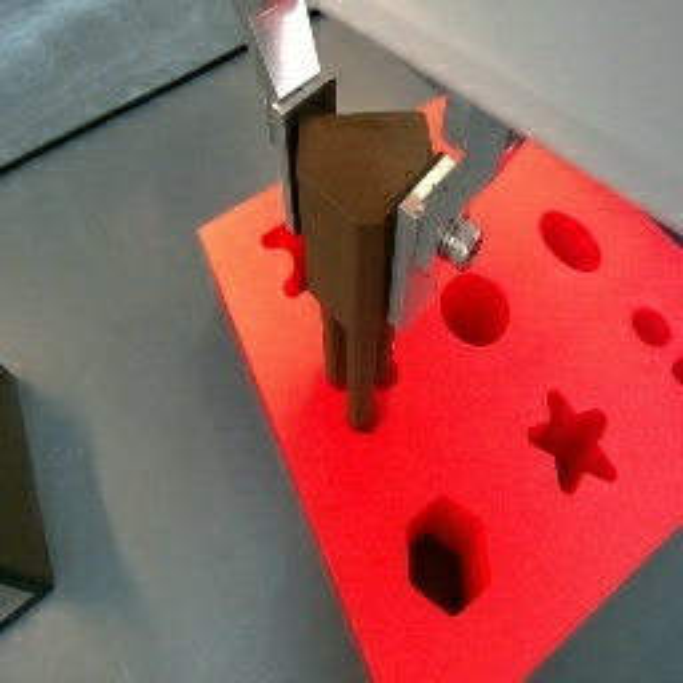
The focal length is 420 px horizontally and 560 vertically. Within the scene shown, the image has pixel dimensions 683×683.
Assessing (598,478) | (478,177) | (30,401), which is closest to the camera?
(478,177)

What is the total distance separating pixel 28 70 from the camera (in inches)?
14.05

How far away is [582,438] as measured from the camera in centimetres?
19.7

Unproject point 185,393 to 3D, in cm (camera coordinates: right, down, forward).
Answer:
(-9.3, 2.5, 26.0)

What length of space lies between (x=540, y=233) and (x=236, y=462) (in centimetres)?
20.0

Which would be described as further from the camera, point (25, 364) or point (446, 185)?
point (25, 364)

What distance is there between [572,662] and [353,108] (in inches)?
13.28

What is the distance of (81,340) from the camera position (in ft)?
0.922

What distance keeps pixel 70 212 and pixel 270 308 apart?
22.0 centimetres

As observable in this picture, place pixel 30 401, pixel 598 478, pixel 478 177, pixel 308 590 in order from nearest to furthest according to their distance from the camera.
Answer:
1. pixel 478 177
2. pixel 598 478
3. pixel 308 590
4. pixel 30 401

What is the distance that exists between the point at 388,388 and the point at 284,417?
0.053m

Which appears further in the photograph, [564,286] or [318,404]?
[564,286]

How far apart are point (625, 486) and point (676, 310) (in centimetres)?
8.5

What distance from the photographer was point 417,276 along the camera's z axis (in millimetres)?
125

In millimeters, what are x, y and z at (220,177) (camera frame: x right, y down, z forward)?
(-93, -101, 341)

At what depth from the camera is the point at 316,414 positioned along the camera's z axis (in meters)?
0.197

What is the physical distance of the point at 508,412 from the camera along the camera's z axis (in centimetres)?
19.2

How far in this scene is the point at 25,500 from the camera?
22.4cm

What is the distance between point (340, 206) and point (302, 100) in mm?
35

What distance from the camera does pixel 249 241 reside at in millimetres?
244

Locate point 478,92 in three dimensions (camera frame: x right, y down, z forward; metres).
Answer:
(0.026, -0.033, 0.073)

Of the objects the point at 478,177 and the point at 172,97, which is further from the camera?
the point at 172,97

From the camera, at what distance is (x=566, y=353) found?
203mm
